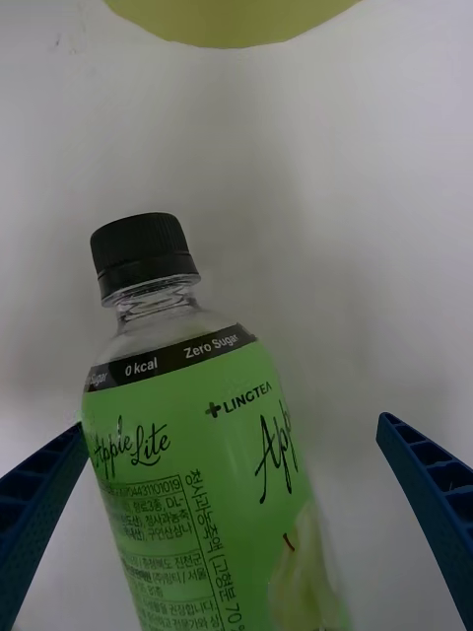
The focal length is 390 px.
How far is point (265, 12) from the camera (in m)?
0.147
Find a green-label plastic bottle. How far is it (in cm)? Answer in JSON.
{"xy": [207, 463], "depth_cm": 9.7}
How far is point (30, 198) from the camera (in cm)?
16.4
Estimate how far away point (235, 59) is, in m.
0.158
